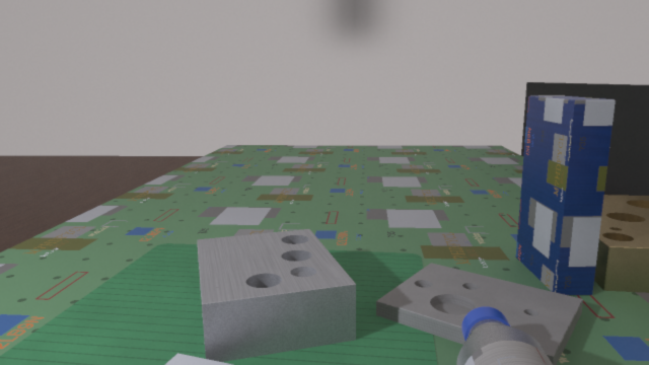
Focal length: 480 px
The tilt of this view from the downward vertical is 78 deg.
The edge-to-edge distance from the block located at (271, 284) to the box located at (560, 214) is 19 cm.
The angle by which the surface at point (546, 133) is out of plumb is 0 deg.
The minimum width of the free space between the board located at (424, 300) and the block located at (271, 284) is 3 cm.
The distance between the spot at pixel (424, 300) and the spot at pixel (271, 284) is 12 cm.
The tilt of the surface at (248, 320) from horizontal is 90 deg.
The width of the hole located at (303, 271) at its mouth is 2 cm.
